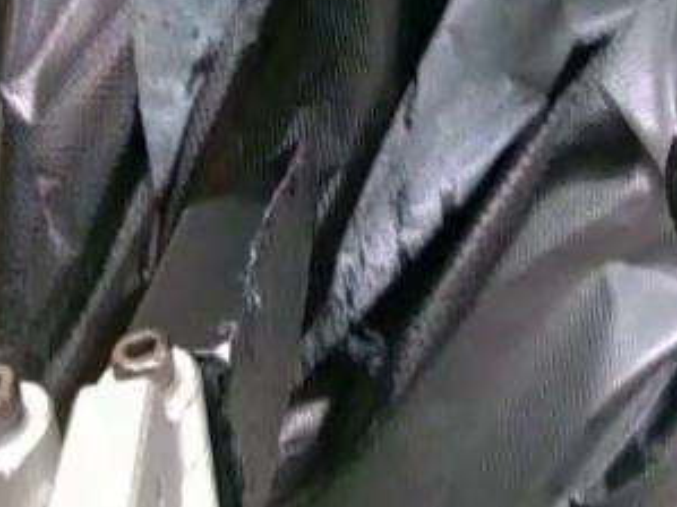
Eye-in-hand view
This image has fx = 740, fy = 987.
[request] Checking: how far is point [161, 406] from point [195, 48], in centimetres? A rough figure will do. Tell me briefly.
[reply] Estimated: 7 centimetres.
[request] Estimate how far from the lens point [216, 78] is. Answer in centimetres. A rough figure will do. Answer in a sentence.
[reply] Point [216, 78] sits about 15 centimetres away.
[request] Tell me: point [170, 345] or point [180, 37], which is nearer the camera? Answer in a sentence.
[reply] Point [170, 345] is nearer.
